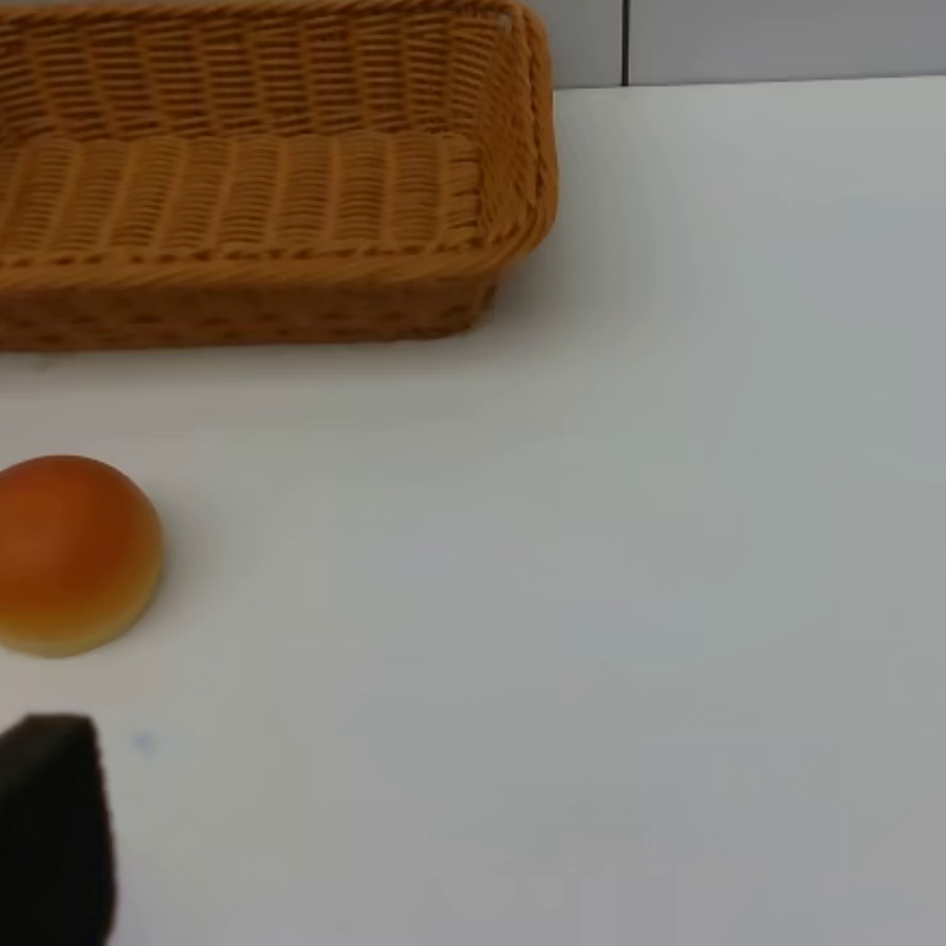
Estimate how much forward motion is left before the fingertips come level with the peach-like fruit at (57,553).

28 centimetres

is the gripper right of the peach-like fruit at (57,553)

Yes

